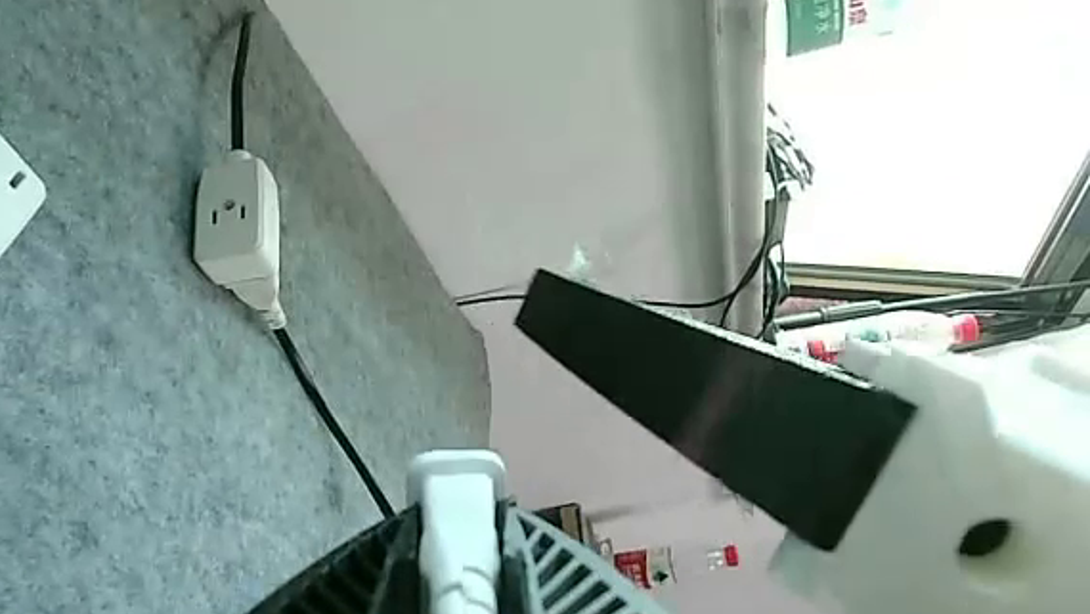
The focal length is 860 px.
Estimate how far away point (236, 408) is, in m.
0.342
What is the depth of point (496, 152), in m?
0.583
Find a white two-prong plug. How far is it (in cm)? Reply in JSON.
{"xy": [456, 534], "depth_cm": 12.2}
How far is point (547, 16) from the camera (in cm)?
50.1
